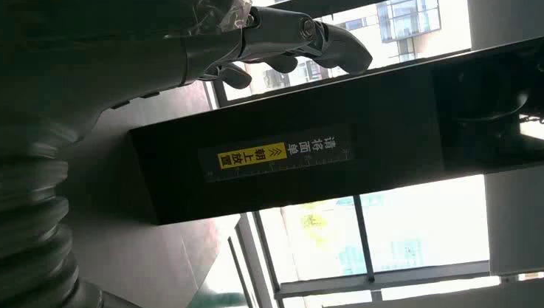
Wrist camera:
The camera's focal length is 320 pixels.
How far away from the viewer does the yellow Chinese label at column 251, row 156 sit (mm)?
382 mm.
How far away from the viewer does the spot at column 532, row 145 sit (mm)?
321 mm.
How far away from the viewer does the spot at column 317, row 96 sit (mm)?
352 mm.
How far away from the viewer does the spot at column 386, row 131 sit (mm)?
346 mm.
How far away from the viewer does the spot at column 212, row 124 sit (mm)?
382 mm.
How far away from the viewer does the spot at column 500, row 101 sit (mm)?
318 mm.
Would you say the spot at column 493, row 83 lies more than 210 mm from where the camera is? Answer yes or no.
Yes.
